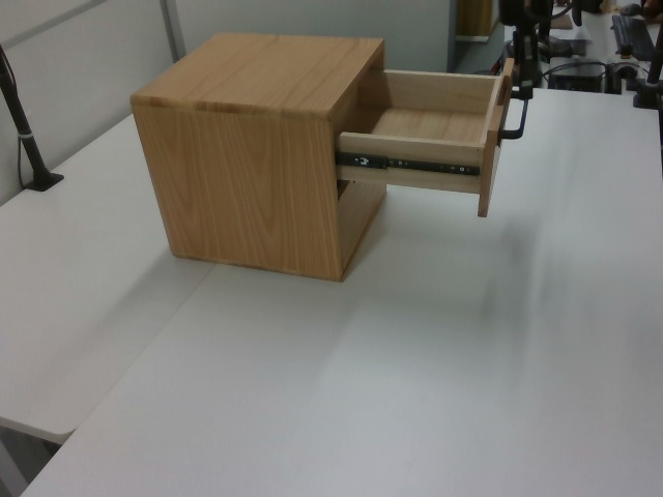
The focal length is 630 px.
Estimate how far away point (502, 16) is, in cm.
94.8
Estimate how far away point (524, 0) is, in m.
0.915
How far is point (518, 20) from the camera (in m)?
0.929
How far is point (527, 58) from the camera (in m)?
0.935
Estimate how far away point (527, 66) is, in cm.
95.5
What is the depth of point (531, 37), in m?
0.937
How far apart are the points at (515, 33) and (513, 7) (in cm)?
6.6
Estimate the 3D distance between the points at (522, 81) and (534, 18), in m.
0.108
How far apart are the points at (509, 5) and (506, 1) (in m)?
0.008
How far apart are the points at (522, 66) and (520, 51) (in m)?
0.029
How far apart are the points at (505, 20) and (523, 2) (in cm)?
4.0
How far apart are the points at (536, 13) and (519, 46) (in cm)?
5.5
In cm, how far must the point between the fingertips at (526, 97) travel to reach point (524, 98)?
0.7
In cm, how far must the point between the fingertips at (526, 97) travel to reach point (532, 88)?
2.1
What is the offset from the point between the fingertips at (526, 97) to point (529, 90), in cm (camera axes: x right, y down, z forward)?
-0.2, -0.7, -2.1
